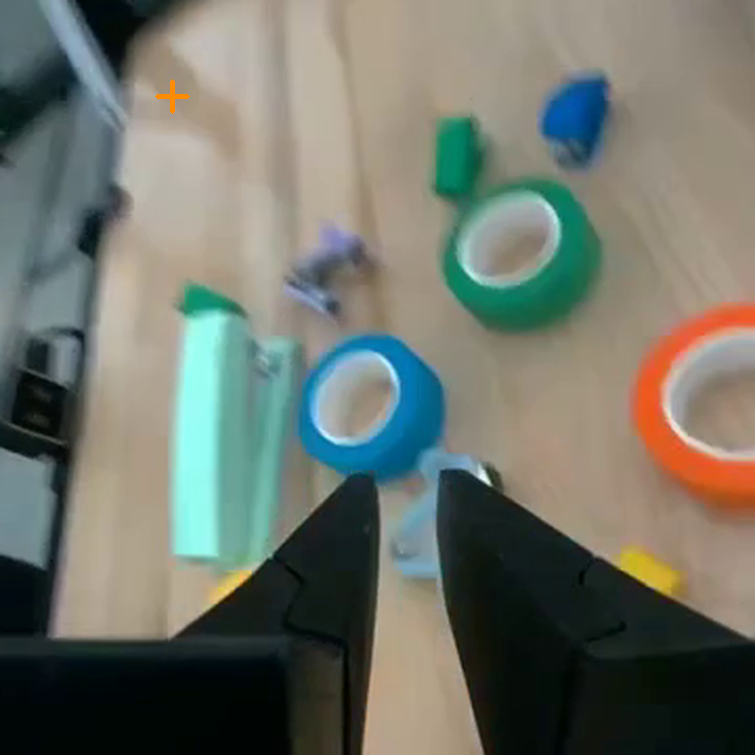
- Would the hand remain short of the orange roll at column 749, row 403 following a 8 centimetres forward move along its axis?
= yes
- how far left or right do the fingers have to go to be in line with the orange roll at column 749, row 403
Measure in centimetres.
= right: 12.6
